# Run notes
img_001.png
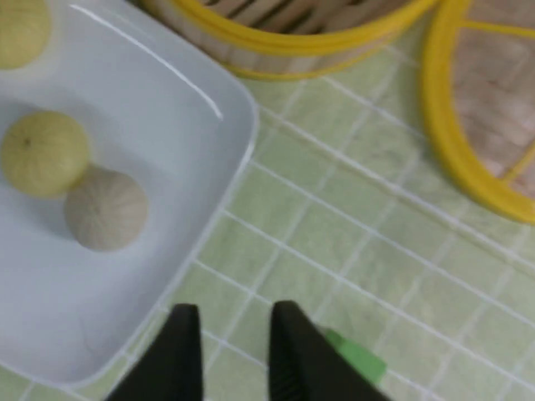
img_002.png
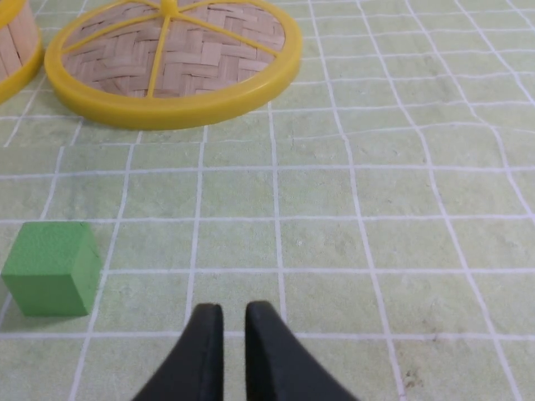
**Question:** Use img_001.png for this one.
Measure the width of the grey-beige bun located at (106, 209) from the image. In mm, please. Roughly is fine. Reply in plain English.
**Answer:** Something like 53 millimetres.

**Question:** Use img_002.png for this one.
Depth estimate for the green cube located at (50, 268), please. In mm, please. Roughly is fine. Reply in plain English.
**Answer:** It's roughly 234 millimetres from the lens.

